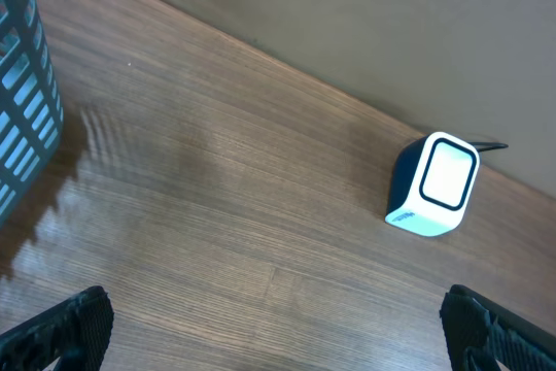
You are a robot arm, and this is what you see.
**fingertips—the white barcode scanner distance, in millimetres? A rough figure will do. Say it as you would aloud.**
Three hundred ninety-three millimetres

